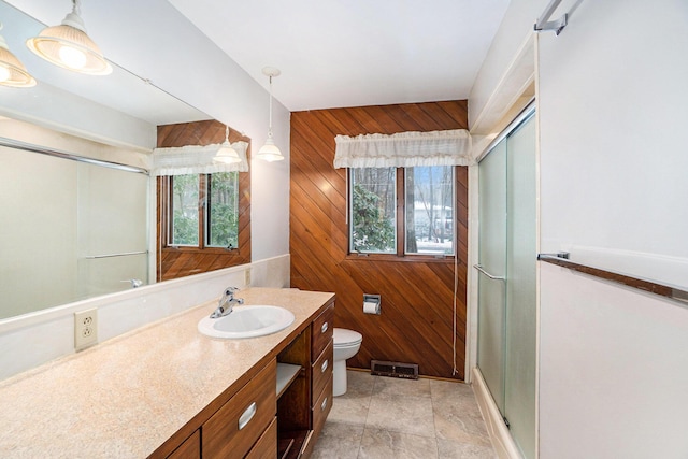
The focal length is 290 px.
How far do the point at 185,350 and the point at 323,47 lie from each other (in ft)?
5.90

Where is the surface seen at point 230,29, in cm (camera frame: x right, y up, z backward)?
(-64, 113, -162)

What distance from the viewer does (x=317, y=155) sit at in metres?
2.72

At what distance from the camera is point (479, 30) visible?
162 cm

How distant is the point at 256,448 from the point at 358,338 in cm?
136

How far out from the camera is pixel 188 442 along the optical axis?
0.68 metres

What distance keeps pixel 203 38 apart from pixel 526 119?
5.91 ft

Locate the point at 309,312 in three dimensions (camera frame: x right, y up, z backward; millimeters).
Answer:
(-186, -440, -1524)

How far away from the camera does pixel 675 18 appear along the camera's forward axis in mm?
524

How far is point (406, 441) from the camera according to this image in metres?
1.77

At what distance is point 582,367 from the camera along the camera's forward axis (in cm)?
79

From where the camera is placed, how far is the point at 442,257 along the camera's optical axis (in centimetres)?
254

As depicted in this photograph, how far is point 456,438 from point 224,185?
2188 millimetres

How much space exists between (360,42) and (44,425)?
2.06 meters

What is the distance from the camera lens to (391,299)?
2.57 m

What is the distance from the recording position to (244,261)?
2.06 meters

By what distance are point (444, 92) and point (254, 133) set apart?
5.13ft

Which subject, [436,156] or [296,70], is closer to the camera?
[296,70]

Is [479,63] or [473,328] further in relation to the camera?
[473,328]

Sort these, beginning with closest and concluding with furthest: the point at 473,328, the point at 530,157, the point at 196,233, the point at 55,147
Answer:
1. the point at 55,147
2. the point at 530,157
3. the point at 196,233
4. the point at 473,328

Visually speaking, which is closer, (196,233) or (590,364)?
(590,364)

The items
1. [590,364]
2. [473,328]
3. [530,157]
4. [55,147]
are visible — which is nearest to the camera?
[590,364]

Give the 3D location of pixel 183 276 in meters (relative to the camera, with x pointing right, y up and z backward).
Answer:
(-0.85, -0.25, -1.52)
